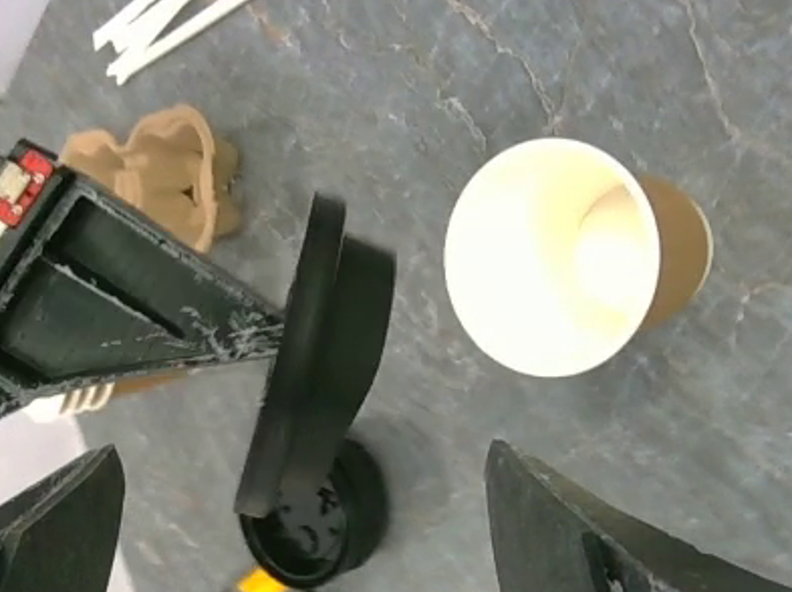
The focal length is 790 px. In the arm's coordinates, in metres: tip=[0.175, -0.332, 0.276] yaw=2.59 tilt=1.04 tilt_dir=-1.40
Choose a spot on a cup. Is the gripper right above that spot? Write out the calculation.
Cup: at (331, 331)
Where the gripper would land: (789, 334)
Offset right in the image ≈ -0.018 m
Offset up in the image ≈ 0.020 m
Image right, in the arm's axes = (cos(yaw), sin(yaw)) = (cos(2.59), sin(2.59)) = (-0.852, 0.524)
Image up, in the arm's axes = (-sin(yaw), cos(yaw)) = (-0.524, -0.852)
Move = offset right × image right + offset up × image up = -0.018 × (-0.852, 0.524) + 0.020 × (-0.524, -0.852) = (0.005, -0.026) m
Target = tip + move = (0.175, -0.332) + (0.005, -0.026) = (0.180, -0.358) m
Distance to move = √(0.005² + (-0.026)²) = 0.026 m
Lined up (within 0.02 m)? 0.026 ≥ 0.02, so no
